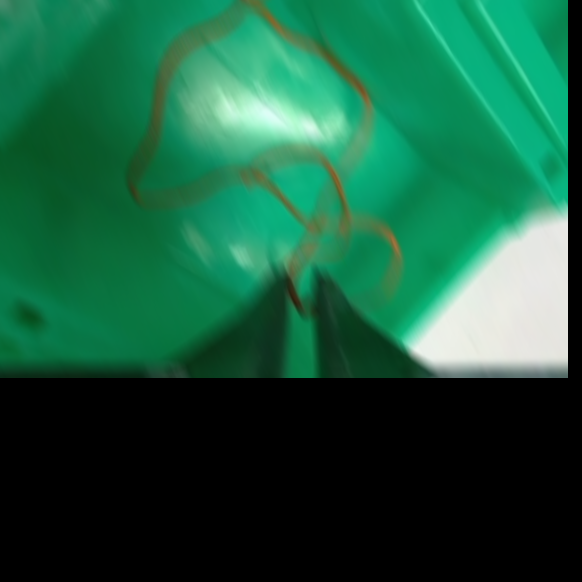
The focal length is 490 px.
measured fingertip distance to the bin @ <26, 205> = 7.9 cm
